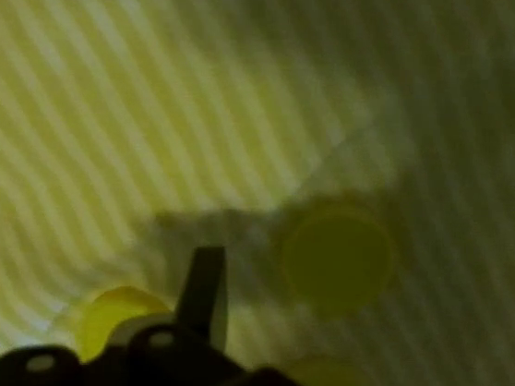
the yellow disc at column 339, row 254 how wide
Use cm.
3.1 cm
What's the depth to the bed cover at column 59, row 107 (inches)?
7.0 in
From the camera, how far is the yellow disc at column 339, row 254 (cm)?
18.7 cm
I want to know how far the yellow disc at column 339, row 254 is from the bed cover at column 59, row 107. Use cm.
8.5 cm
